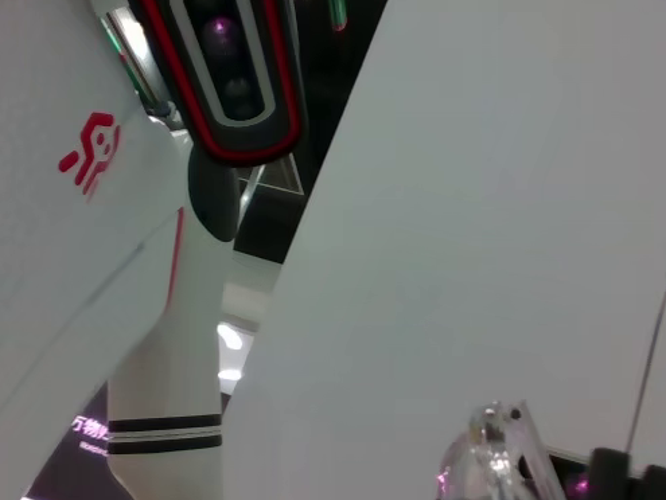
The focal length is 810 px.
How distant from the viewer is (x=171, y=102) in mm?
309

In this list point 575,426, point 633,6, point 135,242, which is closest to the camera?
point 135,242

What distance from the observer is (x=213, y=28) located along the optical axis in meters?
0.269

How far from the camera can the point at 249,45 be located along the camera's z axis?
280 mm

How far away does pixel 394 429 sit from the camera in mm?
764

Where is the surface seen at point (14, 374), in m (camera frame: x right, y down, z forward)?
(-0.115, 0.045, 0.293)

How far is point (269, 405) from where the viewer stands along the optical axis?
795 mm

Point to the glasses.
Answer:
[501,492]

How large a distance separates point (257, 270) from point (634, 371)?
3.658 meters

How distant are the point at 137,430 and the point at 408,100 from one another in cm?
54.7

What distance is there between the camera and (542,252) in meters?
0.800

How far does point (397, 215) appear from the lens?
33.27 inches

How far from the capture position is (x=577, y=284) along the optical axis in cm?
78.0

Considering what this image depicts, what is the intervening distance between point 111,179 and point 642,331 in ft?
1.925

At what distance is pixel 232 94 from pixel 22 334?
0.115m

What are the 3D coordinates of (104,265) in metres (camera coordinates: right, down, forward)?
(-0.093, 0.006, 0.332)

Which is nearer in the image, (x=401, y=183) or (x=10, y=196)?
(x=10, y=196)

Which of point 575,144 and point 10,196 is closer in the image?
point 10,196
